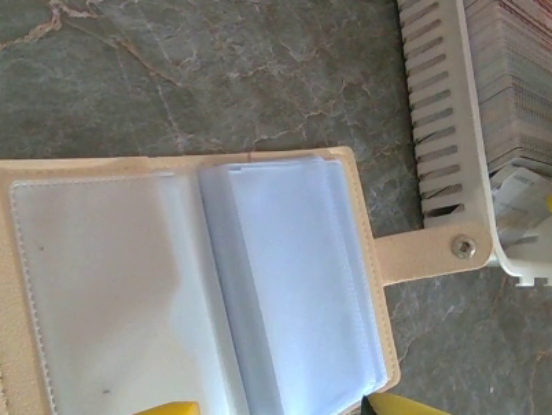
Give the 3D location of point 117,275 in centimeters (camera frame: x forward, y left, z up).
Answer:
(14.8, 4.4, -1.9)

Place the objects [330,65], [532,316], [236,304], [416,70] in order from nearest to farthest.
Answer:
[236,304] → [330,65] → [416,70] → [532,316]

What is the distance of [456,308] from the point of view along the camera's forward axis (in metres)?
0.29

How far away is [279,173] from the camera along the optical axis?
0.645 feet

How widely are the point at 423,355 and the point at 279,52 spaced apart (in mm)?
154

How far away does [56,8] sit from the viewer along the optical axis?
16.0 cm

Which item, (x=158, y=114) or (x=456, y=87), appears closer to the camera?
(x=158, y=114)

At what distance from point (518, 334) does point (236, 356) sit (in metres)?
0.23

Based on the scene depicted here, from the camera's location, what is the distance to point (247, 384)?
0.17 meters

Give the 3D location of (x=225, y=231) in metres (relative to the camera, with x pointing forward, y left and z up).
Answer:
(0.176, 0.016, -0.008)

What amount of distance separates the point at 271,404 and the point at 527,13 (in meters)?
0.24

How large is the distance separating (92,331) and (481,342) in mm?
229

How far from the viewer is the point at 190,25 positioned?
0.641ft

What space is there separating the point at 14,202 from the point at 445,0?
0.24m

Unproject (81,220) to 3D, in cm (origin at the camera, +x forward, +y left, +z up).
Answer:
(14.4, 5.2, -0.3)

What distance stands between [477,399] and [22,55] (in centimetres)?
26.4

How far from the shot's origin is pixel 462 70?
267mm

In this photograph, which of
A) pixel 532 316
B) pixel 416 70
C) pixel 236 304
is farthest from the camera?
pixel 532 316

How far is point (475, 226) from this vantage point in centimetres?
23.7

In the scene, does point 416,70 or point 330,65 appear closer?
point 330,65

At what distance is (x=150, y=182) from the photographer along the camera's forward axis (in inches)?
6.42

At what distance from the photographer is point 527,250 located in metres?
0.26

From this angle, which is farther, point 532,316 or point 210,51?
point 532,316
